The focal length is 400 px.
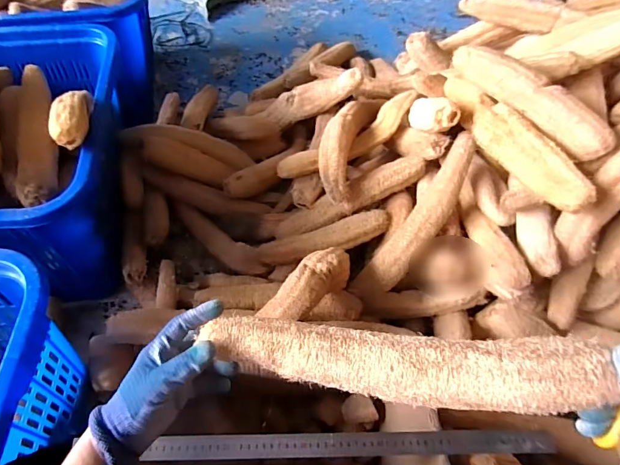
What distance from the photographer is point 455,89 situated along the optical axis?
2.969 feet

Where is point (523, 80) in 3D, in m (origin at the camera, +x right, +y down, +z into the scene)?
(0.367, -0.265, 0.781)

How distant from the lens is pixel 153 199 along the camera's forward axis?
0.99 meters

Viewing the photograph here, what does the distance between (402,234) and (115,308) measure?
0.69 meters

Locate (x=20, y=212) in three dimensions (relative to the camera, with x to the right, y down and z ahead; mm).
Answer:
(-463, -31, 582)

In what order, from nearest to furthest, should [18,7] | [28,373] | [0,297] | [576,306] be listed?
[28,373]
[0,297]
[576,306]
[18,7]

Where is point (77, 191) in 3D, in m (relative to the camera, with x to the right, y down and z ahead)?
(-0.392, -0.069, 0.629)

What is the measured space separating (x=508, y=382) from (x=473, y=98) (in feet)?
2.21

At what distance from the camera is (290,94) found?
117.8 cm

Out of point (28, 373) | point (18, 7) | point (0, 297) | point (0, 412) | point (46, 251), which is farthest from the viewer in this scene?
point (18, 7)

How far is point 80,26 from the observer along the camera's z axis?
0.90 meters

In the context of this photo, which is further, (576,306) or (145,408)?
(576,306)

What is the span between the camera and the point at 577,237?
0.78m

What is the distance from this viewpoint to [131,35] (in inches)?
41.90

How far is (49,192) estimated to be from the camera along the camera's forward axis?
0.64 meters

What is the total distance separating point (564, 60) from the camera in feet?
2.92

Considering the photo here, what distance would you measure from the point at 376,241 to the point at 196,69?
3.340 feet

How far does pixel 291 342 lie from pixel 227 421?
527 millimetres

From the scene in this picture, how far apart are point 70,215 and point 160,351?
1.389 feet

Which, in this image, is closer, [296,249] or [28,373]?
[28,373]

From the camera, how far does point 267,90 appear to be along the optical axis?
133.6 centimetres

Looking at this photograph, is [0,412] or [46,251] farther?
[46,251]

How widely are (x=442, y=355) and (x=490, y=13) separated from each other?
1.12m
